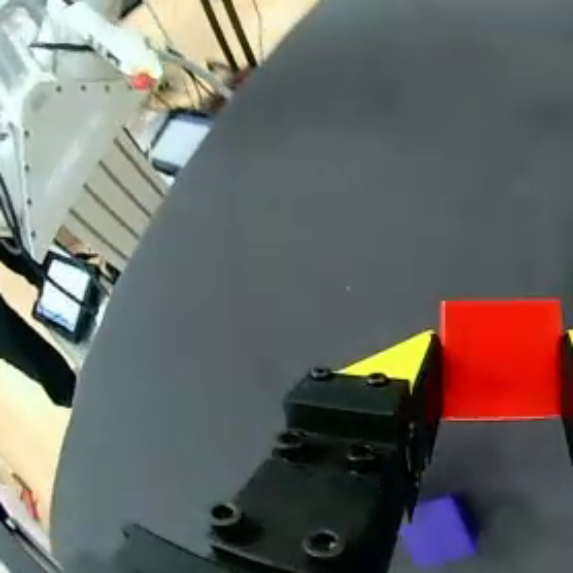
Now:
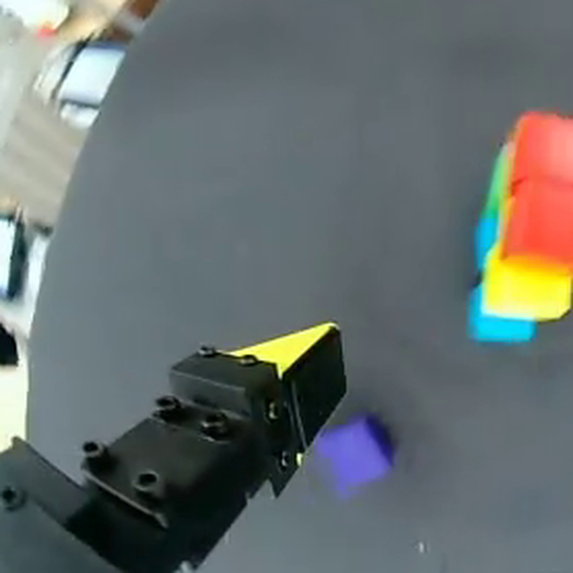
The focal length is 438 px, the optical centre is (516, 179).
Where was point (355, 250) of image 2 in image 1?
hidden
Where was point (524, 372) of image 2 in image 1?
out of view
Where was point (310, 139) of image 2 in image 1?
[414, 195]
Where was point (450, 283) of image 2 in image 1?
hidden
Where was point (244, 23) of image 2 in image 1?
[347, 84]
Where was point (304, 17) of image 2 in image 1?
[408, 80]
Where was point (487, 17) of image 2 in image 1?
out of view
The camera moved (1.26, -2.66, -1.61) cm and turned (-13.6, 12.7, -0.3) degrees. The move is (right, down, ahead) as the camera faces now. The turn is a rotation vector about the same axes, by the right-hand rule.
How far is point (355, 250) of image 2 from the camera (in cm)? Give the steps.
Same point in image 1: hidden, so can't triangulate
Estimated depth ≈ 24.7 cm
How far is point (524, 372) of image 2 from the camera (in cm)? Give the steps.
Same point in image 1: out of view, so can't triangulate
Estimated depth ≈ 24.1 cm
